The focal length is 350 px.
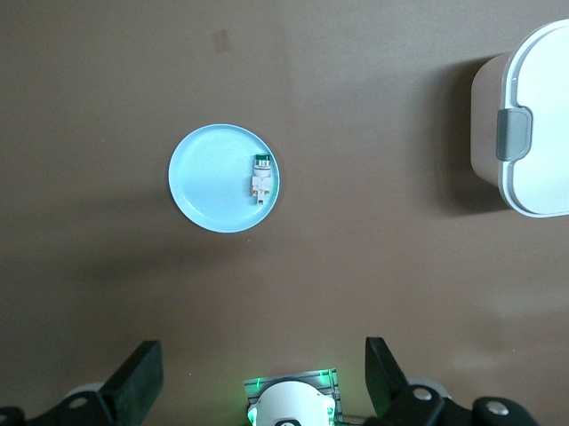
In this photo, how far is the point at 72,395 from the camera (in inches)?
4.15

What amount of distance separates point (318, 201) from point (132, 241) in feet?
1.13

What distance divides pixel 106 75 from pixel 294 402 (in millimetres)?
680

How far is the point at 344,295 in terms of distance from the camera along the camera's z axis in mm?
661

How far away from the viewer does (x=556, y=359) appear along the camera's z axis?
2.324ft

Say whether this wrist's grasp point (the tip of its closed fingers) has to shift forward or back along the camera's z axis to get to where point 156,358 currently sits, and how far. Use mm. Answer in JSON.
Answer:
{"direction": "back", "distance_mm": 19}

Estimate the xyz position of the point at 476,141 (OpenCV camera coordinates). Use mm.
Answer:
(298, -119, 540)

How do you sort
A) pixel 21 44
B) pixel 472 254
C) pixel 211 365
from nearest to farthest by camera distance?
pixel 21 44 → pixel 472 254 → pixel 211 365

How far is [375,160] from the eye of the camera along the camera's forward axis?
58.2 cm

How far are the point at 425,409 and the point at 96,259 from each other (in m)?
0.67

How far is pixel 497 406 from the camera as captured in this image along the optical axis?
3.73 inches

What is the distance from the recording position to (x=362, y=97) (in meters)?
0.55

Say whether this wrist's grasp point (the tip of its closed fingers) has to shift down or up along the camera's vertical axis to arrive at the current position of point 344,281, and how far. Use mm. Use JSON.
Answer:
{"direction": "down", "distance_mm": 61}

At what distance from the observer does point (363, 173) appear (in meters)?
0.59

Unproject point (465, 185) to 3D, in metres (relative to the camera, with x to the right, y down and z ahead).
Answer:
(0.310, -0.054, 0.596)

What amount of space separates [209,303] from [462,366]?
0.54 m

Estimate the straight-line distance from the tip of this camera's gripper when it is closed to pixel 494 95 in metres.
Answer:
0.45

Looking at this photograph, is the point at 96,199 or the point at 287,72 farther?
the point at 96,199

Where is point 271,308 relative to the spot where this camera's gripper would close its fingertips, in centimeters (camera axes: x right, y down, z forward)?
(-2.0, 11.6, 50.4)

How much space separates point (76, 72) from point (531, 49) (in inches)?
24.75

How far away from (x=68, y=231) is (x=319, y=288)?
471mm

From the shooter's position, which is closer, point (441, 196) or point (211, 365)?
point (441, 196)

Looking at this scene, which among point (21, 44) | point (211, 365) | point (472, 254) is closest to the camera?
point (21, 44)

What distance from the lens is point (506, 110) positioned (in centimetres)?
41.6

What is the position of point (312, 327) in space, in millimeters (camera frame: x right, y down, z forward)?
(50, 221, 682)

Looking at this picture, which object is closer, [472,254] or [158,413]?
[472,254]

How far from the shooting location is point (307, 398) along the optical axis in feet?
2.31
